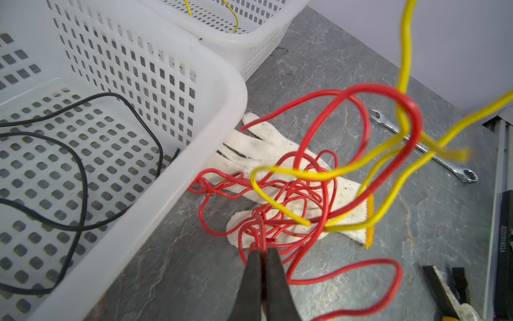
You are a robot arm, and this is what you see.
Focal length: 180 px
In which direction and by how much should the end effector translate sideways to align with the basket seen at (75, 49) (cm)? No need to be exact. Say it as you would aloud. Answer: left by eighteen centimetres
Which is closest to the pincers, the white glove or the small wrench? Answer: the white glove
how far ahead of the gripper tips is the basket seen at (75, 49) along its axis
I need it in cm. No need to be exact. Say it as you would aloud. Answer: fifteen centimetres
